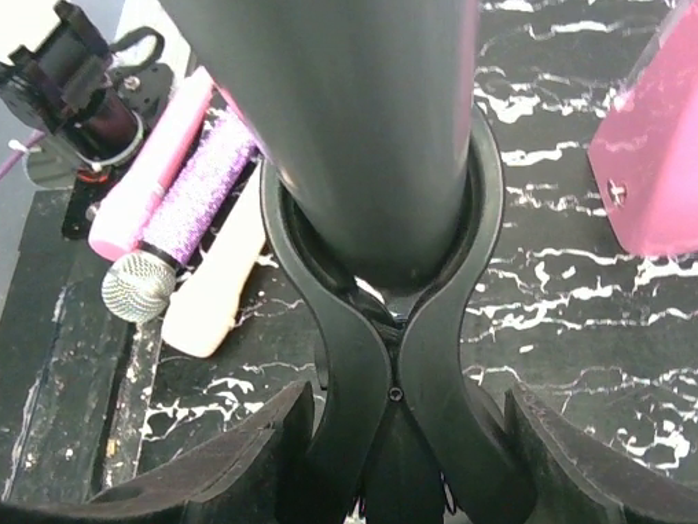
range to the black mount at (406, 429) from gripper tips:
3.4 centimeters
